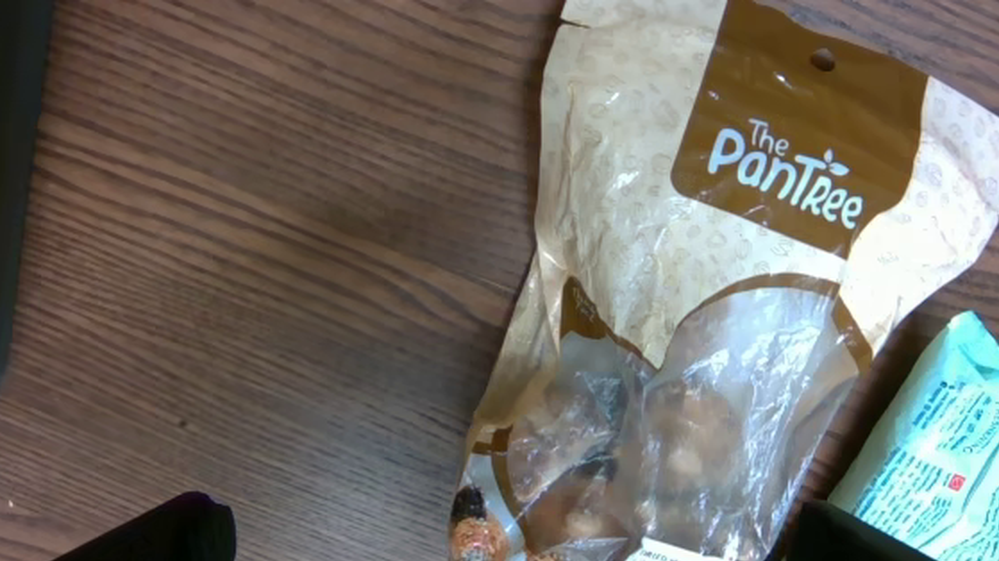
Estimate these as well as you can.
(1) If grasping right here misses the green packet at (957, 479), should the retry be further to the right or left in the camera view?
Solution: Right.
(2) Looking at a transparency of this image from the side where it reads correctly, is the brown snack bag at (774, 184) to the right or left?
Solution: Right.
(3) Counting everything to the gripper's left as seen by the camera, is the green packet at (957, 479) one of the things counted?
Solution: No.
